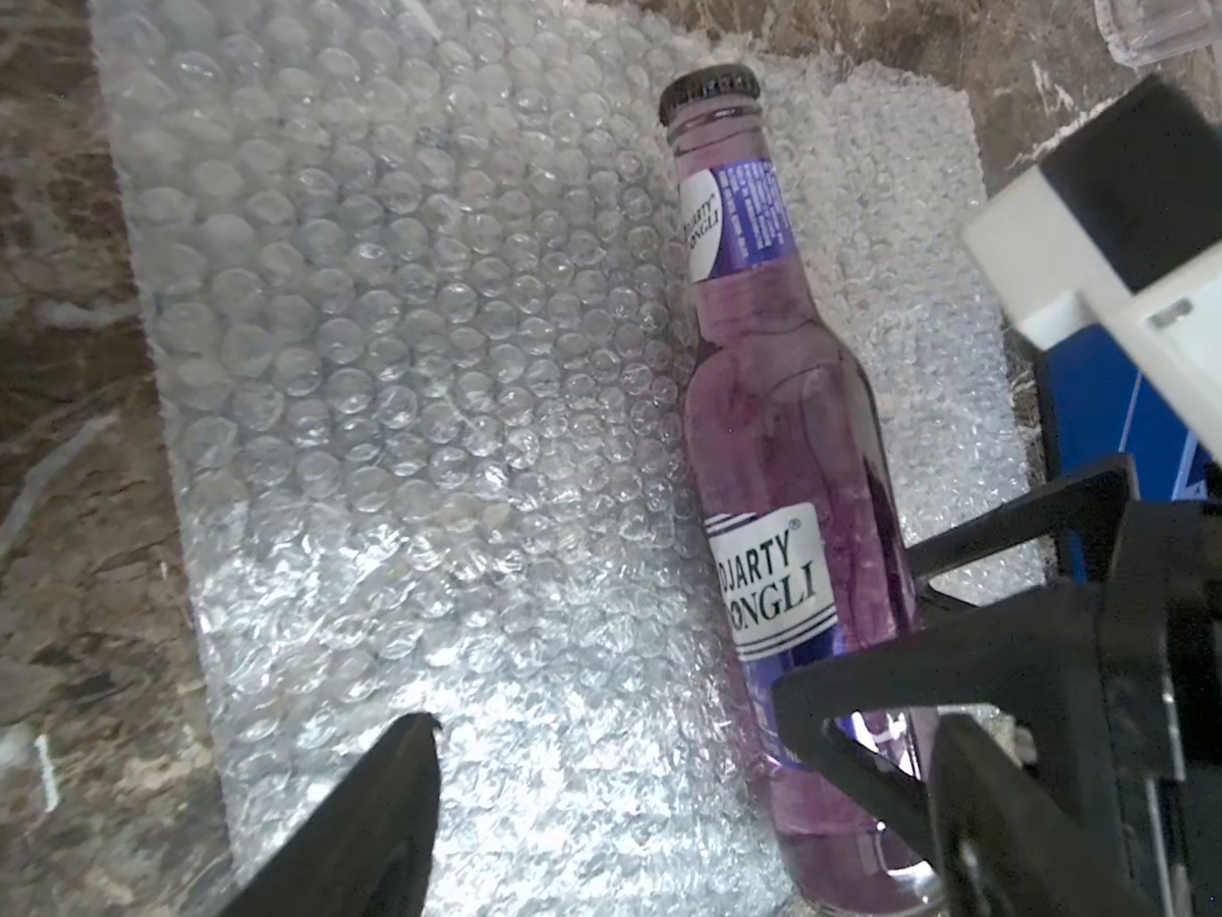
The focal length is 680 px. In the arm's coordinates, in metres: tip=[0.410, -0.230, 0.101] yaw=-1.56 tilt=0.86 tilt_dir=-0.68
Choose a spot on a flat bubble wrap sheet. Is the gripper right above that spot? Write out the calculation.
Flat bubble wrap sheet: pixel (368, 346)
Going straight down, the gripper lands at: (466, 639)
Error right in the image ≈ -0.026 m
Error up in the image ≈ 0.064 m
Image right, in the arm's axes = (cos(yaw), sin(yaw)) = (cos(-1.56), sin(-1.56)) = (0.011, -1.000)
Image up, in the arm's axes = (-sin(yaw), cos(yaw)) = (1.000, 0.011)
Move = error right × image right + error up × image up = -0.026 × (0.011, -1.000) + 0.064 × (1.000, 0.011) = (0.064, 0.027) m
Goal = tip + move = (0.410, -0.230) + (0.064, 0.027) = (0.474, -0.203) m
Length of the move = √(0.064² + 0.027²) = 0.069 m
Lined up (within 0.02 m)? 0.069 ≥ 0.02, so no
